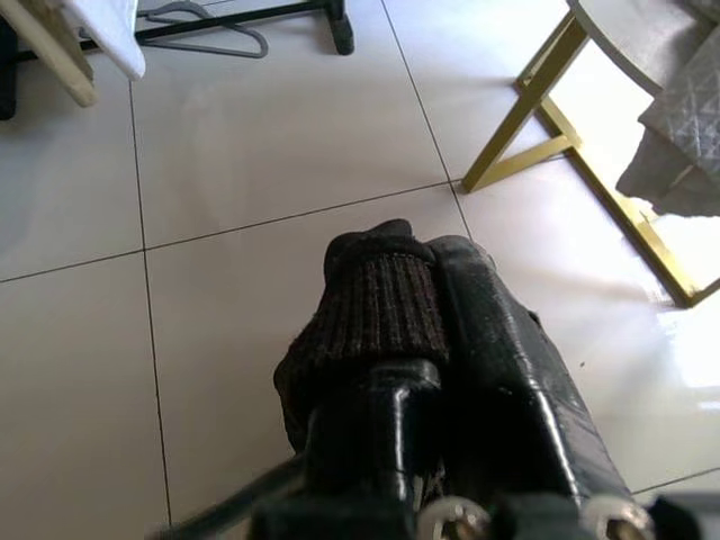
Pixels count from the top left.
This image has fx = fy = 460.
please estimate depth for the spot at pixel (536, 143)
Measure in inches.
Around 34.1 in.

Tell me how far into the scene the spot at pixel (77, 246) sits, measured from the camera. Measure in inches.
It's about 30.8 in away.

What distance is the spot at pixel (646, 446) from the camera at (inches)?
Roughly 27.3 in.

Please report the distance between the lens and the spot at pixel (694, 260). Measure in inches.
It's roughly 31.2 in from the lens.

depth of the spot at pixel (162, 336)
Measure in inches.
The spot at pixel (162, 336) sits about 28.8 in away.

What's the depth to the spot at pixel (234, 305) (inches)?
About 29.6 in from the camera.

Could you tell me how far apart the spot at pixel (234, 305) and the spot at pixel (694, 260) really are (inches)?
Roughly 32.1 in in a straight line.

